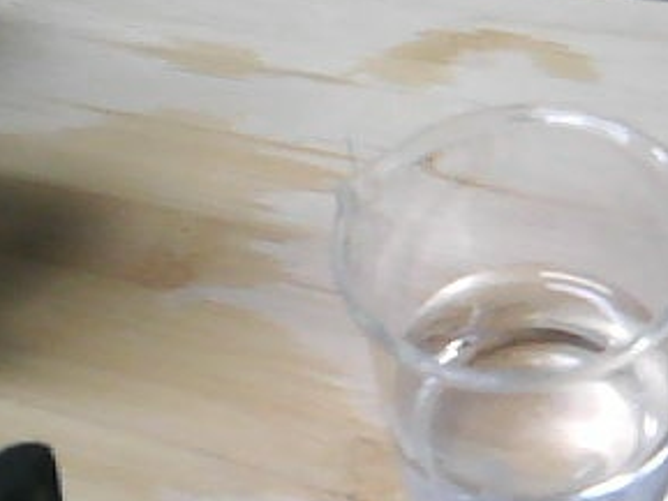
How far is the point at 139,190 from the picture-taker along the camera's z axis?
0.830 feet

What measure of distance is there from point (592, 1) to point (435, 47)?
0.136 ft

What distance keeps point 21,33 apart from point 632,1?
15.6 centimetres

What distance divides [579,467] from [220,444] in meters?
0.071

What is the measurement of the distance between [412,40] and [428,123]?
0.031 meters

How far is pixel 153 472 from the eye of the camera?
202 mm

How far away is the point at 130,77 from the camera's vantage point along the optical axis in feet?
0.924

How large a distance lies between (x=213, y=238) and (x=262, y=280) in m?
0.017

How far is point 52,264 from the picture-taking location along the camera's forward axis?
24.2cm

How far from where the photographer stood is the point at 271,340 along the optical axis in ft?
0.712

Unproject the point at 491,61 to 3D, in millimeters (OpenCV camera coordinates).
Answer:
(37, -45, 263)

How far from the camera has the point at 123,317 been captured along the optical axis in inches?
8.98

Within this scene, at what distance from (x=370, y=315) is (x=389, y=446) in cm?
5.1

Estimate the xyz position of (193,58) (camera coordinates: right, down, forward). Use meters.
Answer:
(-0.034, -0.047, 0.283)

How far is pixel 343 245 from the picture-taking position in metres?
0.156

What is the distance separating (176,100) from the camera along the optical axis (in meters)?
0.272

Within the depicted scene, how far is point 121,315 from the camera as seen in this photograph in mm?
229

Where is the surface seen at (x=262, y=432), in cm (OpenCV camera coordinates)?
(-1.2, 3.2, 20.3)
